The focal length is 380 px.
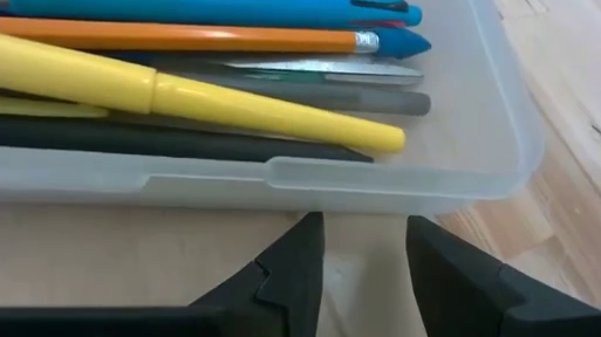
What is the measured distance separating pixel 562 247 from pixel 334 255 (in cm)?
8.3

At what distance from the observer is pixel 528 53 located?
168mm

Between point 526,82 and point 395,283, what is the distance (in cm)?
11.2

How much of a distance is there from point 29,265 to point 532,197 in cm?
15.4

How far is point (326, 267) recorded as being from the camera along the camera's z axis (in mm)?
107

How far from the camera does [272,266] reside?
7.4 cm

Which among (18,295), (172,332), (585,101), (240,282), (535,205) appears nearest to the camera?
(172,332)

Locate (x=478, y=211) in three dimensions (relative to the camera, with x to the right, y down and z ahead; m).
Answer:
(0.061, 0.015, 0.125)

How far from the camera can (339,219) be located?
0.115m

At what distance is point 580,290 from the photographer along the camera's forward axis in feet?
0.394

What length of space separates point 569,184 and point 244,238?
0.124 m

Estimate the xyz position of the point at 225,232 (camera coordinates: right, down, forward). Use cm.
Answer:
(-2.0, 1.7, 10.7)

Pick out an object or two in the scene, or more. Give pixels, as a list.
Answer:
- dark pen (130, 143)
- orange pencil (175, 36)
- yellow marker (164, 90)

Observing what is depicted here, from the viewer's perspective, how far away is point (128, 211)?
0.348 ft

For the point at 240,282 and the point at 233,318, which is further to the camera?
the point at 240,282

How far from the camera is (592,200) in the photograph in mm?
138

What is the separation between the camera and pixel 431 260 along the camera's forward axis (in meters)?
0.083

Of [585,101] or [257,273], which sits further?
[585,101]
